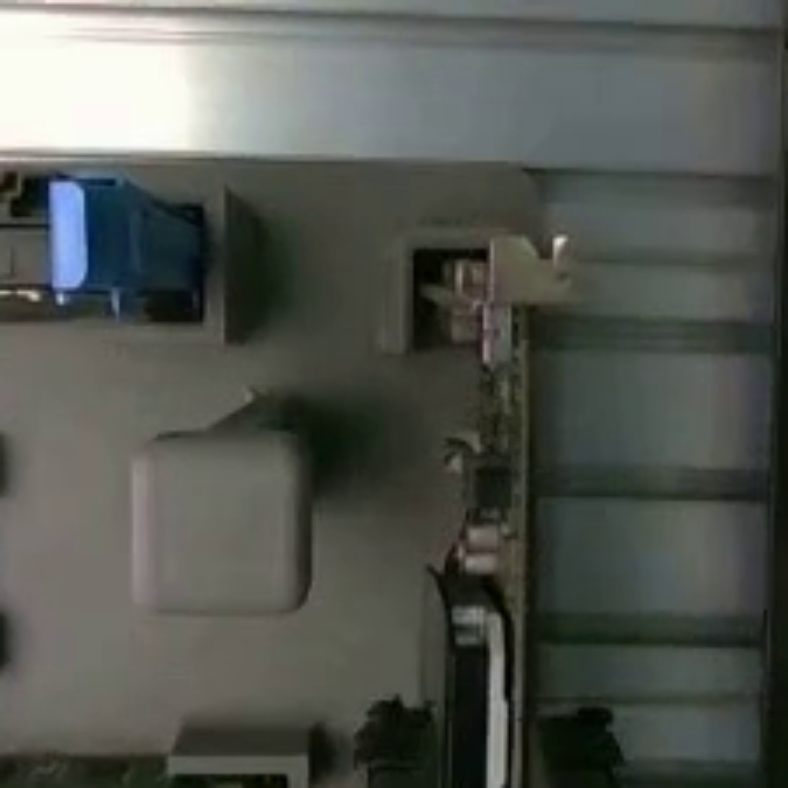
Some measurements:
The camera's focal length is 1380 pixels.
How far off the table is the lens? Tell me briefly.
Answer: The camera is at 37.0 centimeters.
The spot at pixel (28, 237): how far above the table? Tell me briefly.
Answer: Its height is 15.4 centimeters.
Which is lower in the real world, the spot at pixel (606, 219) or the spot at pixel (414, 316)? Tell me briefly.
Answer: It's the spot at pixel (606, 219).
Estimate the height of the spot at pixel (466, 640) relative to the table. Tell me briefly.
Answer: It's 7.8 centimeters up.
